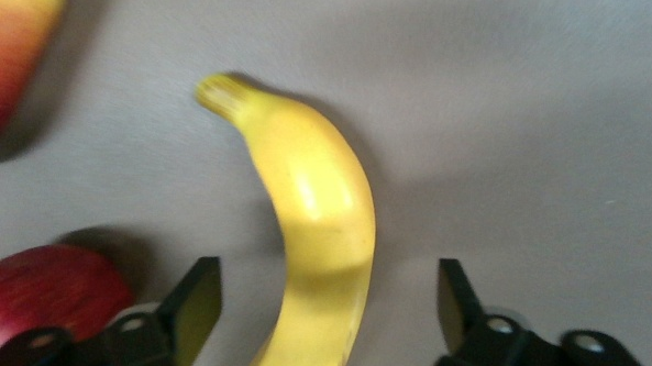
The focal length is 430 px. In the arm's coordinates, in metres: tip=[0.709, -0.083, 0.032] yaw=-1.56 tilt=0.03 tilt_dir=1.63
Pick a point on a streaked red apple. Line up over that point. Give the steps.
Streaked red apple: at (57, 285)
Spot straight below the gripper: (328, 286)
Error right in the image ≈ -0.102 m
Error up in the image ≈ 0.004 m
Image right, in the arm's axes = (cos(yaw), sin(yaw)) = (cos(-1.56), sin(-1.56)) = (0.011, -1.000)
Image up, in the arm's axes = (-sin(yaw), cos(yaw)) = (1.000, 0.011)
Move = error right × image right + error up × image up = -0.102 × (0.011, -1.000) + 0.004 × (1.000, 0.011) = (0.003, 0.102) m
Target = tip + move = (0.709, -0.083) + (0.003, 0.102) = (0.712, 0.019) m
Length of the move = √(0.003² + 0.102²) = 0.102 m
Lined up to begin with (within 0.02 m)? 0.102 ≥ 0.02, so no
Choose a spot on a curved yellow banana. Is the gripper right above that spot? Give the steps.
Curved yellow banana: at (311, 173)
Spot straight below the gripper: (328, 286)
Error right in the image ≈ -0.006 m
Error up in the image ≈ 0.045 m
Image right, in the arm's axes = (cos(yaw), sin(yaw)) = (cos(-1.56), sin(-1.56)) = (0.011, -1.000)
Image up, in the arm's axes = (-sin(yaw), cos(yaw)) = (1.000, 0.011)
Move = error right × image right + error up × image up = -0.006 × (0.011, -1.000) + 0.045 × (1.000, 0.011) = (0.045, 0.006) m
Target = tip + move = (0.709, -0.083) + (0.045, 0.006) = (0.754, -0.077) m
Length of the move = √(0.045² + 0.006²) = 0.045 m
Lined up (within 0.02 m)? 0.045 ≥ 0.02, so no
